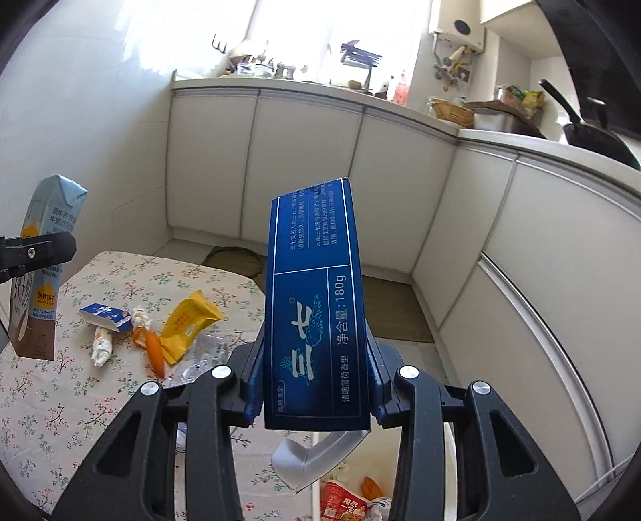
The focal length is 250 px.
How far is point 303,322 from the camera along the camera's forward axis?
0.299 ft

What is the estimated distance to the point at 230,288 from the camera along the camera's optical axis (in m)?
0.500

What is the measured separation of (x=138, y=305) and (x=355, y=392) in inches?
18.32

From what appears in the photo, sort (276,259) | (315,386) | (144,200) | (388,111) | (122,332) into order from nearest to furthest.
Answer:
1. (315,386)
2. (276,259)
3. (122,332)
4. (388,111)
5. (144,200)

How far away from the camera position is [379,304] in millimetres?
1001

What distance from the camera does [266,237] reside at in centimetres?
106.7

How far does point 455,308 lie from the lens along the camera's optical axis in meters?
0.707

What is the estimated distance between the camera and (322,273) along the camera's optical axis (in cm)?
9.6

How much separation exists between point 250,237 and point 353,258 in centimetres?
102.9

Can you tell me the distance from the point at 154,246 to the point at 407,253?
1171mm

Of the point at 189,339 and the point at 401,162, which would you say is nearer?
the point at 189,339

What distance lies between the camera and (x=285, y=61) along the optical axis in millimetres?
1126

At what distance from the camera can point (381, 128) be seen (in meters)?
0.807

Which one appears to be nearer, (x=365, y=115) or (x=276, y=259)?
(x=276, y=259)

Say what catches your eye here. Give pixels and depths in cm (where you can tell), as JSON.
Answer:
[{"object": "white crumpled wrapper", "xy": [102, 345]}, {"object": "round mat", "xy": [236, 261], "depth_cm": 106.7}, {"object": "small blue box", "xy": [106, 317], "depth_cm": 29.6}, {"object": "yellow wrapper", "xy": [188, 323], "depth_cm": 36.6}, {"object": "dark blue toothpaste box", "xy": [321, 305], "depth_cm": 9.2}, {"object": "carrot", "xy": [155, 353], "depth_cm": 29.8}]

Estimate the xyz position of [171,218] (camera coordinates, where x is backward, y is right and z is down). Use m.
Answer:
(-1.036, -0.698, -0.228)

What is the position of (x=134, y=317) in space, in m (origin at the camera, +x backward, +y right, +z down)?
(-0.331, -0.308, 0.089)

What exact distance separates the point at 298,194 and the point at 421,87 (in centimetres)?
157.8
